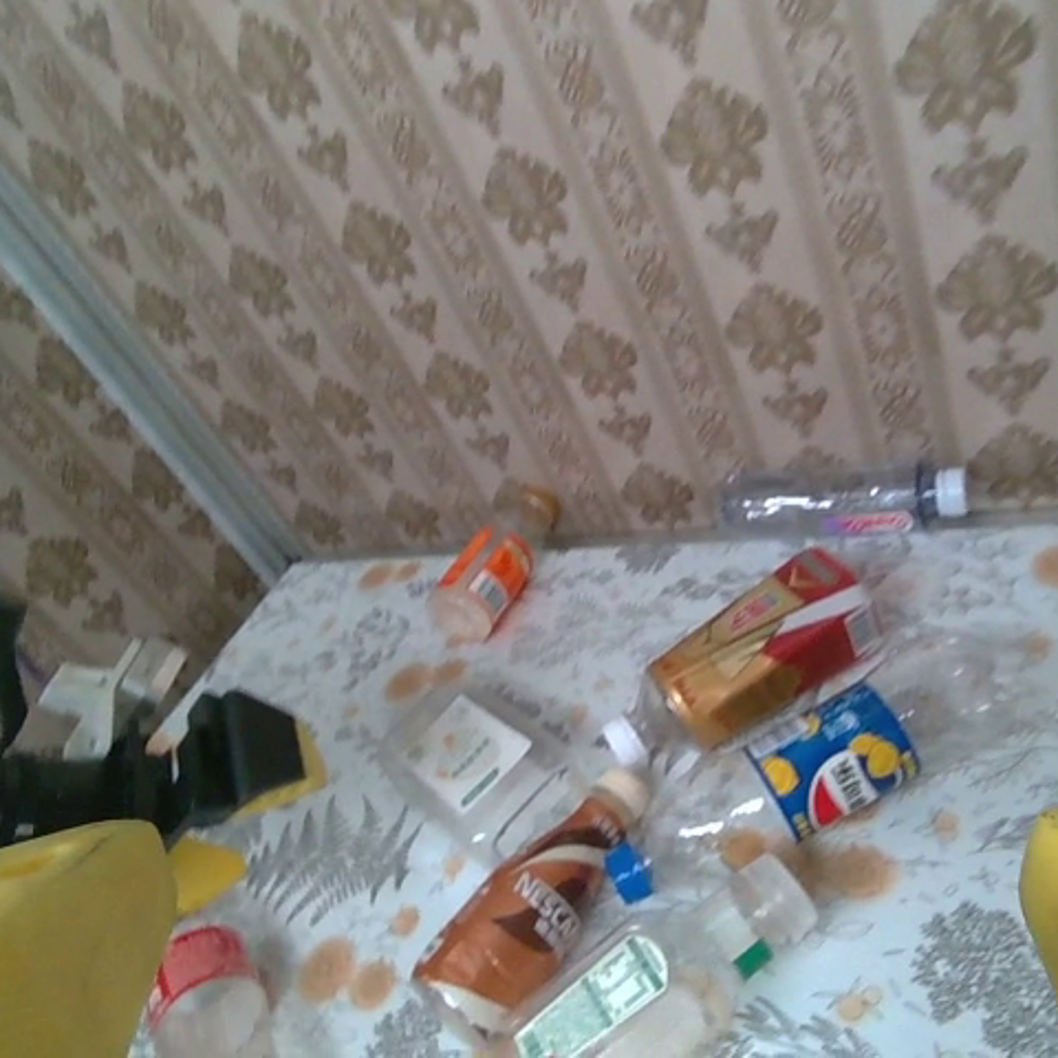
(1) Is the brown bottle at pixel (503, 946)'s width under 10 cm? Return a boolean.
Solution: true
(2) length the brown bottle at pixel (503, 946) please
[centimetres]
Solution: 16.4 cm
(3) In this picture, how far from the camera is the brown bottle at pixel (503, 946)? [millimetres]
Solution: 434 mm
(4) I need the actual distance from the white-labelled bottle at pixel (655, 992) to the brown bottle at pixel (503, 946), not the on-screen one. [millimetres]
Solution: 89 mm
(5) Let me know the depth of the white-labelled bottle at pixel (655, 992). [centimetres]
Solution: 38.4 cm
